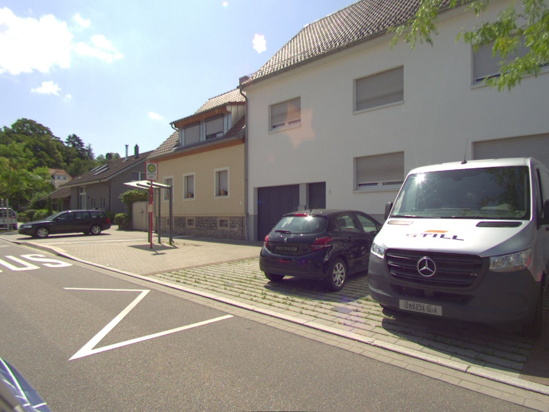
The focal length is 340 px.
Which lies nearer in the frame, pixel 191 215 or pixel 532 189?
pixel 532 189

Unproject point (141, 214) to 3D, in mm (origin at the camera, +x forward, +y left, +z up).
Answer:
(24679, 9506, -603)

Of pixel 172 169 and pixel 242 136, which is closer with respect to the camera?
pixel 242 136

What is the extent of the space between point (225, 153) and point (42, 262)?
34.2ft

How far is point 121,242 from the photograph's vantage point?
518 inches

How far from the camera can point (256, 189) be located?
652 inches

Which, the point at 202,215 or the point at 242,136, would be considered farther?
the point at 202,215

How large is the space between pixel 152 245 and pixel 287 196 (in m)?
6.07

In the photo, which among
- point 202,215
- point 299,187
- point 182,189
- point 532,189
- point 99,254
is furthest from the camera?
point 182,189

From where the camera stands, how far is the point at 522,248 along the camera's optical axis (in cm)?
369

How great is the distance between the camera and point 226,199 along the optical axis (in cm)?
1773

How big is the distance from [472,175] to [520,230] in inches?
92.8

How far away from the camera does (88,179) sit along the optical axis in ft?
131

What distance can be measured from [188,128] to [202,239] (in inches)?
367

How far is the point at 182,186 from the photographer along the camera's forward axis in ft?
67.7

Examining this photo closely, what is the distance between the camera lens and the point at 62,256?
987cm

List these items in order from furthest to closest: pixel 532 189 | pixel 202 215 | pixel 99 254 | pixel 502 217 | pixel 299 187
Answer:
pixel 202 215 > pixel 299 187 > pixel 99 254 > pixel 532 189 > pixel 502 217

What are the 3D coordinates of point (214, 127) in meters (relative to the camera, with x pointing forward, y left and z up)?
(19.19, 3.36, 4.26)

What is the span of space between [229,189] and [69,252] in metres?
8.23

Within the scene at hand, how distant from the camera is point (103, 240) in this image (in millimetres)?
13275

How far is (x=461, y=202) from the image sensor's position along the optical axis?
4457 mm

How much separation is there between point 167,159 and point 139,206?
5321mm

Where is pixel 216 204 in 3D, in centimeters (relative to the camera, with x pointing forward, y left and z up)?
(1832, 309, 10)
